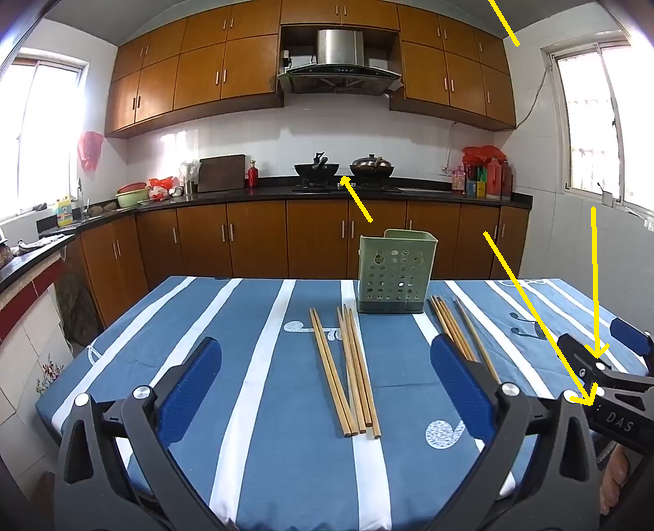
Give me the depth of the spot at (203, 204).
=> 1.43 m
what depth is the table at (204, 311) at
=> 0.44 m
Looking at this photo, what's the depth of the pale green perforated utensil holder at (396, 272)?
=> 0.42 m
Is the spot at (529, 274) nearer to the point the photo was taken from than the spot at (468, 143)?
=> Yes
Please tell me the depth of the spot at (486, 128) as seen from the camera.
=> 1.80 m
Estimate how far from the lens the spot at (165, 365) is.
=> 0.29 m
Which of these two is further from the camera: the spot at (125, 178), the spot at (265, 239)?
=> The spot at (125, 178)
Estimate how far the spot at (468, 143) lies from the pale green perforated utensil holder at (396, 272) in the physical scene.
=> 2.22 m
